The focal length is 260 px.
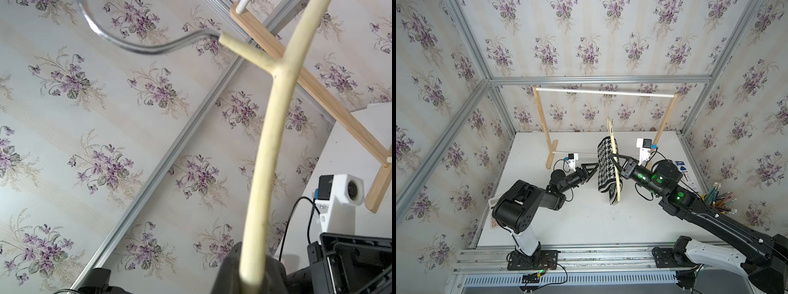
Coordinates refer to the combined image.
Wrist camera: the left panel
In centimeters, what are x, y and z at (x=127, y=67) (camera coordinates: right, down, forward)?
(-17.8, -20.3, 72.7)

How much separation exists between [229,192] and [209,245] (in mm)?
146

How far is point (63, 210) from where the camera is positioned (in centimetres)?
67.8

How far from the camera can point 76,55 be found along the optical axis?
702mm

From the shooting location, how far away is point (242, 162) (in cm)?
77.8

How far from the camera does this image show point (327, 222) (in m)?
0.28

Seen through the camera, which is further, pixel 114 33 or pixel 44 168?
pixel 114 33

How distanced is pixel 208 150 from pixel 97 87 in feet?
1.08

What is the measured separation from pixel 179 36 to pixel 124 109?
9.99 inches

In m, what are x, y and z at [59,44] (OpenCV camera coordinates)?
(-0.332, -0.242, 0.694)

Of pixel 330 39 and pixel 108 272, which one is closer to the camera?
pixel 108 272

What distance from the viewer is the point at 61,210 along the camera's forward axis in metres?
0.68

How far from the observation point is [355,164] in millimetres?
610

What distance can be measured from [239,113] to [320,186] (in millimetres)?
499

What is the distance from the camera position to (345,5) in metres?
0.54

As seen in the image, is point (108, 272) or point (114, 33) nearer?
point (108, 272)

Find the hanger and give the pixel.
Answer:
(269, 141)

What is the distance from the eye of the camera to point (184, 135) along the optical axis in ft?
2.32
